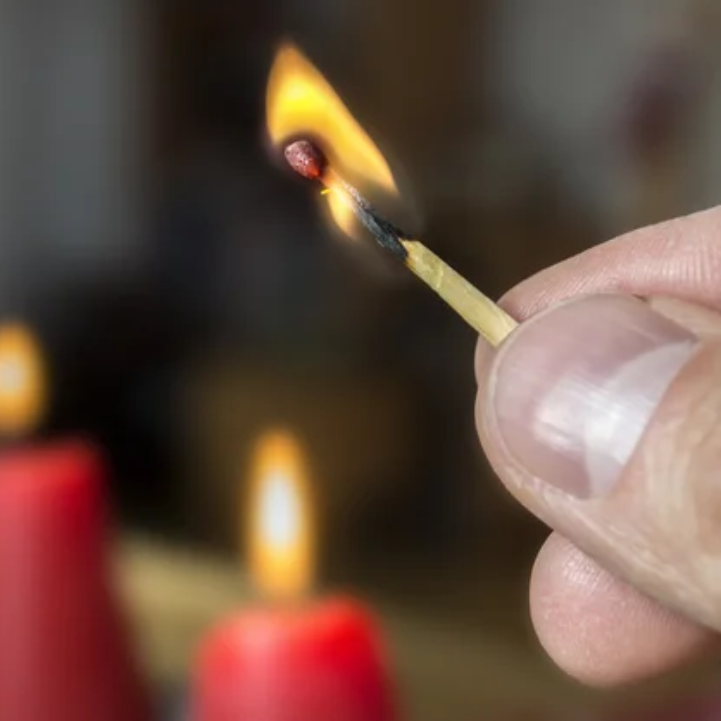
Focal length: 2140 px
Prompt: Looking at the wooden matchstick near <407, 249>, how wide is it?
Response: 0.2 cm

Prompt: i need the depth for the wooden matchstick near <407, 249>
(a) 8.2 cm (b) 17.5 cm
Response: b

